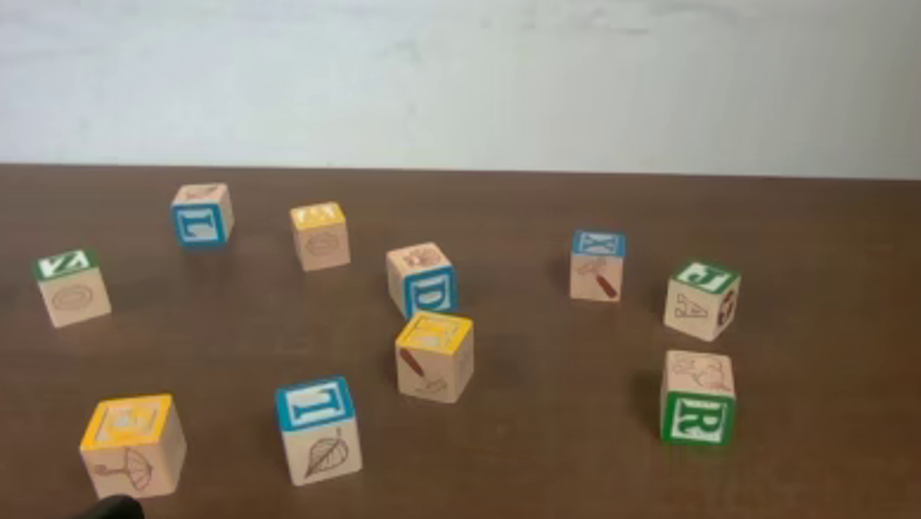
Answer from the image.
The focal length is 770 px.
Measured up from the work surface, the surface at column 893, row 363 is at 0.0 centimeters.
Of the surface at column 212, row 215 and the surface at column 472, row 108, the surface at column 472, row 108 is higher.
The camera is 25.0 centimeters above the work surface.
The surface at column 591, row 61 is 9.3 centimeters above the work surface.
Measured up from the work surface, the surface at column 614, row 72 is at 8.4 centimeters.
